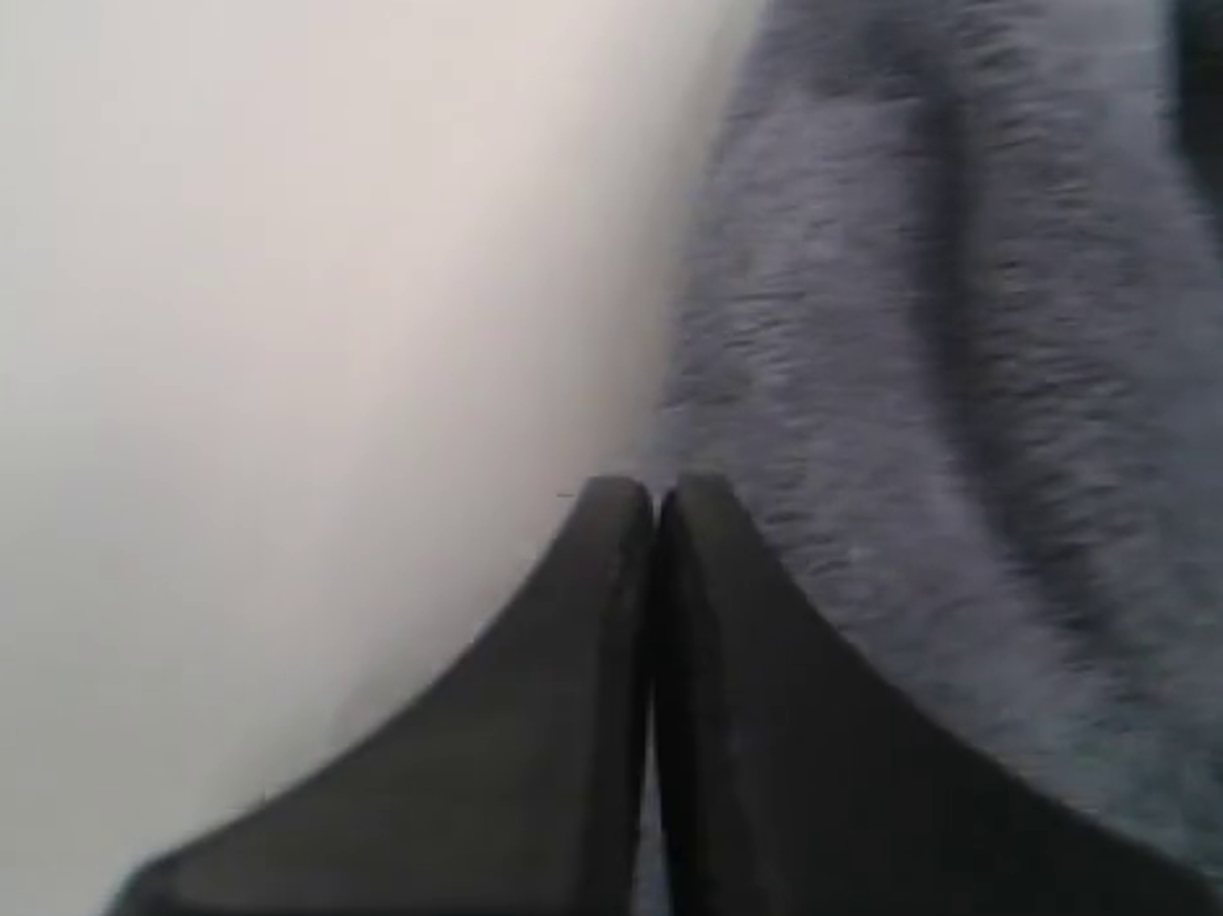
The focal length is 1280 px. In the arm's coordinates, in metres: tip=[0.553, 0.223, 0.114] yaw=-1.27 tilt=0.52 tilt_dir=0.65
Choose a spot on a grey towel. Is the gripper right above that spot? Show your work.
Grey towel: at (1075, 344)
Spot straight below the gripper: (762, 544)
Error right in the image ≈ 0.044 m
Error up in the image ≈ 0.031 m
Image right, in the arm's axes = (cos(yaw), sin(yaw)) = (cos(-1.27), sin(-1.27)) = (0.296, -0.955)
Image up, in the arm's axes = (-sin(yaw), cos(yaw)) = (0.955, 0.296)
Move = error right · image right + error up · image up = 0.044 · (0.296, -0.955) + 0.031 · (0.955, 0.296) = (0.043, -0.033) m
New position = tip + move = (0.553, 0.223) + (0.043, -0.033) = (0.596, 0.190) m
Length of the move = √(0.043² + (-0.033)²) = 0.054 m
Lined up (within 0.02 m)? 0.054 ≥ 0.02, so no
